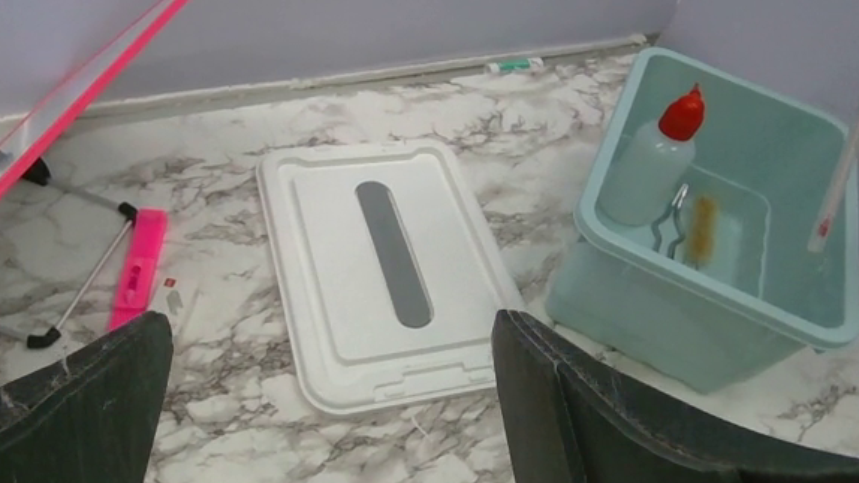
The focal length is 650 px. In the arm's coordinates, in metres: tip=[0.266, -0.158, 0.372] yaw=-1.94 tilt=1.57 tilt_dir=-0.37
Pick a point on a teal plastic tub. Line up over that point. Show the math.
Teal plastic tub: pixel (716, 322)
Going straight down, the gripper lands: below the image
Offset right in the image ≈ 0.316 m
Offset up in the image ≈ 0.187 m
Image right, in the arm's axes = (cos(yaw), sin(yaw)) = (cos(-1.94), sin(-1.94)) = (-0.361, -0.933)
Image up, in the arm's axes = (-sin(yaw), cos(yaw)) = (0.933, -0.361)
Move = offset right × image right + offset up × image up = 0.316 × (-0.361, -0.933) + 0.187 × (0.933, -0.361) = (0.060, -0.362) m
Goal = tip + move = (0.266, -0.158) + (0.060, -0.362) = (0.326, -0.520) m
Length of the move = √(0.060² + (-0.362)²) = 0.367 m
Lined up already (within 0.02 m)? 0.367 ≥ 0.02, so no
